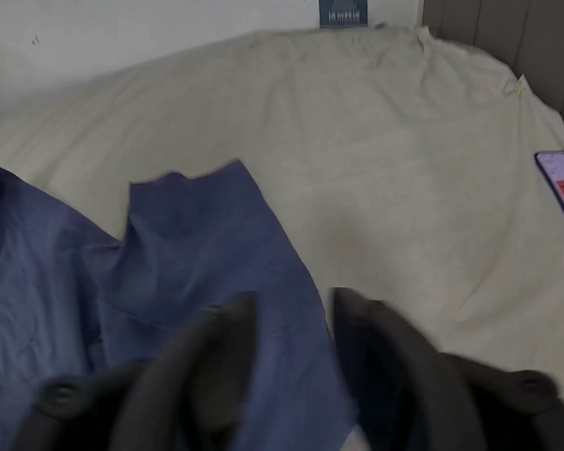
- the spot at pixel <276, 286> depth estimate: 23.9 cm
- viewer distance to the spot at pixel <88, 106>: 55.0 cm
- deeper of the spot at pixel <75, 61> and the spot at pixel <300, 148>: the spot at pixel <75, 61>
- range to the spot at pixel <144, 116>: 45.5 cm
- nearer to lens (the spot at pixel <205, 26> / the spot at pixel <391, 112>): the spot at pixel <391, 112>
